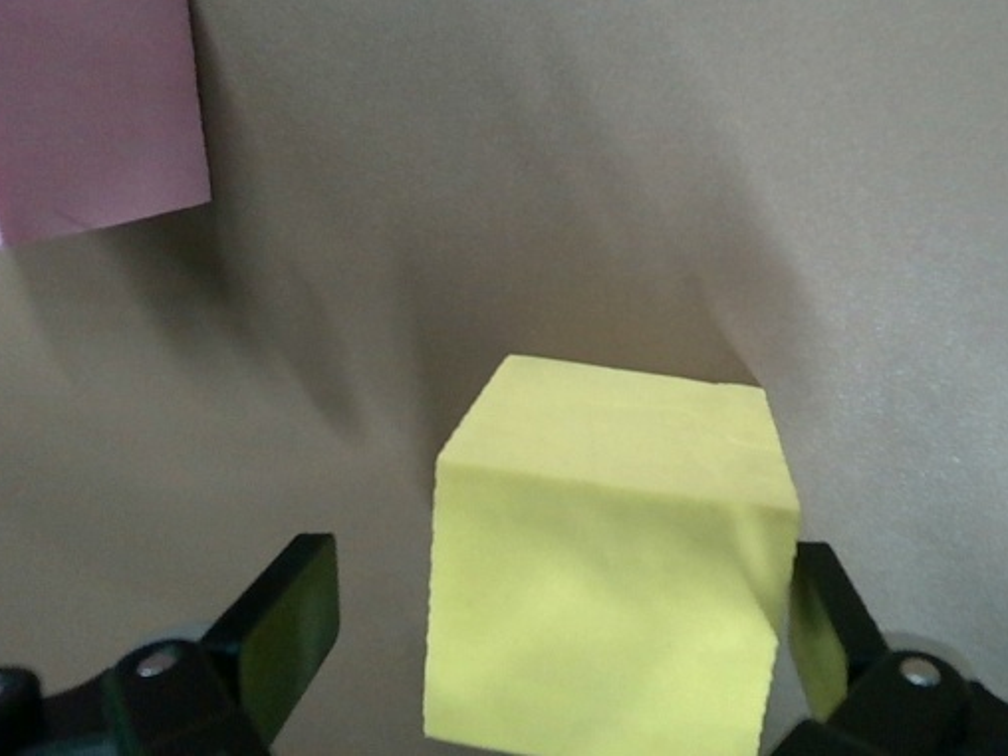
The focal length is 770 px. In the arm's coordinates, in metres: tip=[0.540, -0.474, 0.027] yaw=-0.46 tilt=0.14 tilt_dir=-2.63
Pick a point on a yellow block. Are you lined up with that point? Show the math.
Yellow block: at (618, 518)
Where the gripper would land: (565, 579)
Offset right in the image ≈ 0.014 m
Offset up in the image ≈ 0.029 m
Image right, in the arm's axes = (cos(yaw), sin(yaw)) = (cos(-0.46), sin(-0.46)) = (0.896, -0.444)
Image up, in the arm's axes = (-sin(yaw), cos(yaw)) = (0.444, 0.896)
Move = offset right · image right + offset up · image up = 0.014 · (0.896, -0.444) + 0.029 · (0.444, 0.896) = (0.025, 0.020) m
Goal = tip + move = (0.540, -0.474) + (0.025, 0.020) = (0.565, -0.454) m
Distance to move = √(0.025² + 0.020²) = 0.032 m
Lined up (within 0.02 m)? 0.032 ≥ 0.02, so no
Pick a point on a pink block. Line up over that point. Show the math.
Pink block: at (84, 76)
Where the gripper would land: (565, 579)
Offset right in the image ≈ -0.091 m
Offset up in the image ≈ 0.107 m
Image right, in the arm's axes = (cos(yaw), sin(yaw)) = (cos(-0.46), sin(-0.46)) = (0.896, -0.444)
Image up, in the arm's axes = (-sin(yaw), cos(yaw)) = (0.444, 0.896)
Move = offset right · image right + offset up · image up = -0.091 · (0.896, -0.444) + 0.107 · (0.444, 0.896) = (-0.034, 0.136) m
Goal = tip + move = (0.540, -0.474) + (-0.034, 0.136) = (0.506, -0.338) m
Distance to move = √((-0.034)² + 0.136²) = 0.140 m
Lined up before the move (within 0.02 m)? 0.140 ≥ 0.02, so no
